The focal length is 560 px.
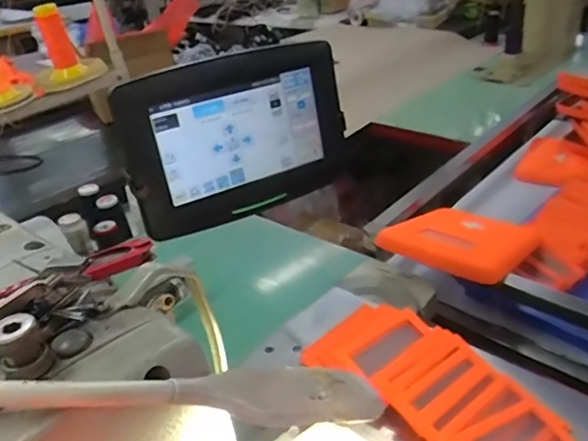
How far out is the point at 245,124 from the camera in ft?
1.59

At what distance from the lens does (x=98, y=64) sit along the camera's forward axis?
3.055ft

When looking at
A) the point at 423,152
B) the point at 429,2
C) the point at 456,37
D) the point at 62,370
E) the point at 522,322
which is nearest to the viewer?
the point at 62,370

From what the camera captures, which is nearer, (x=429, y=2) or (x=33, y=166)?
(x=33, y=166)

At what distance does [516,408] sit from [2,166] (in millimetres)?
1190

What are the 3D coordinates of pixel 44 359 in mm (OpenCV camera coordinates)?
(-94, 52, 209)

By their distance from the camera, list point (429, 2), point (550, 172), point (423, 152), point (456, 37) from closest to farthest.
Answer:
point (550, 172)
point (423, 152)
point (456, 37)
point (429, 2)

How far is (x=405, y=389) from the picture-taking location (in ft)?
1.59

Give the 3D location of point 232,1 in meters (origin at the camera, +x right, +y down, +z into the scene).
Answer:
(-0.295, -1.054, 2.666)

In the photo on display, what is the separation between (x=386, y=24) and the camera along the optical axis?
2.09 m

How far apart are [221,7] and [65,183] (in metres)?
1.87

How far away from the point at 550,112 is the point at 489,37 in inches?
29.60

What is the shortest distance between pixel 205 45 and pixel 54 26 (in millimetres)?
830

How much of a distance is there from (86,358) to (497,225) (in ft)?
2.61

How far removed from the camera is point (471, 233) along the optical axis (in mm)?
854

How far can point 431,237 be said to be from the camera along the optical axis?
806 millimetres

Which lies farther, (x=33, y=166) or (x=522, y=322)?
(x=33, y=166)

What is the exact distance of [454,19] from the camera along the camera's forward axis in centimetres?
202.8

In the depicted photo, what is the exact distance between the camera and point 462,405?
0.47 meters

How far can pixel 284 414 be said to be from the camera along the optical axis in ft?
0.75

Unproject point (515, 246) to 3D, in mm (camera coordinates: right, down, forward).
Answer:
(359, 43, 900)

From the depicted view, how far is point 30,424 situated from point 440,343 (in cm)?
40.0

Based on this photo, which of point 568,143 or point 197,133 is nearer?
point 197,133
